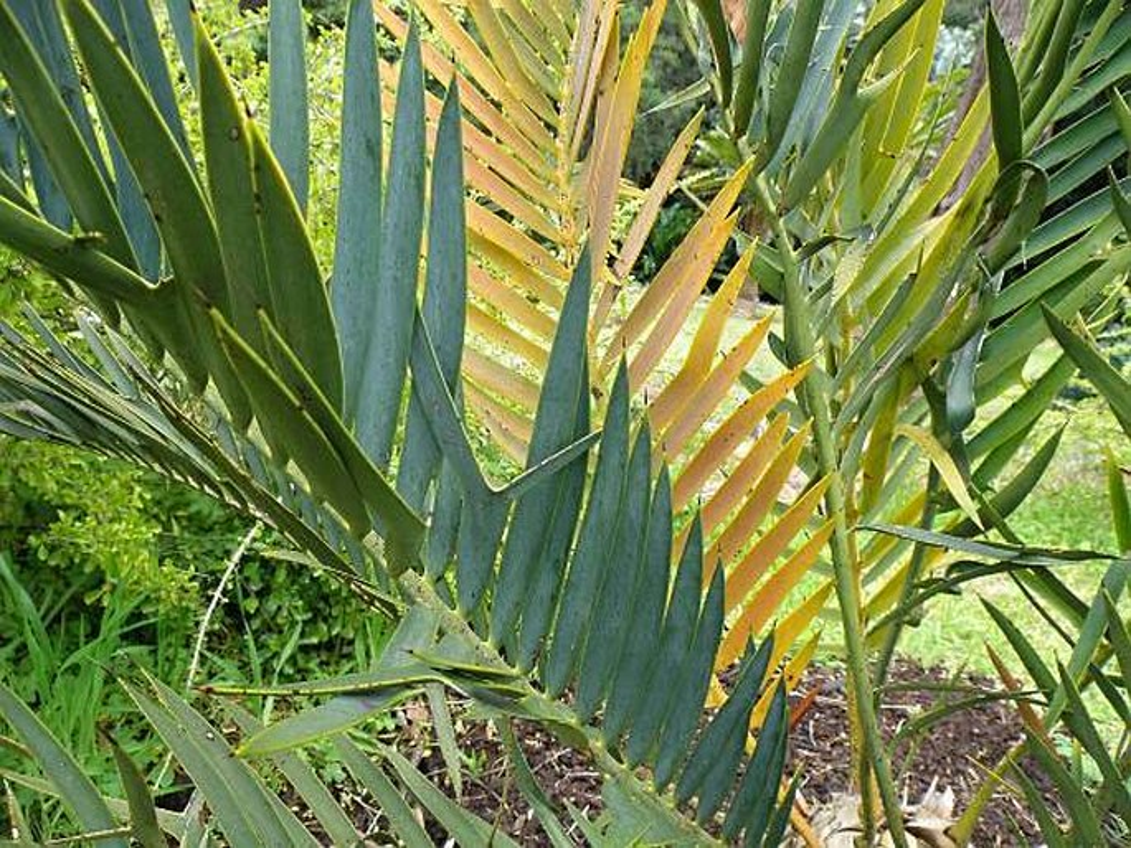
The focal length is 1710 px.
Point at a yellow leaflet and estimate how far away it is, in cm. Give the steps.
Location: (679, 264)
Edges: (603, 370), (748, 164)
Apparent size = √((748 - 603)² + (370 - 164)²) = 252 px
Physical size ≈ 16.0 cm
Distance from the camera = focal length × physical size / apparent size = 1710 × 16.0 / 252 = 108.6 cm
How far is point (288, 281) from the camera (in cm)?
75.0
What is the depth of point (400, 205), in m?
0.822
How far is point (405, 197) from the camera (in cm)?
82.1
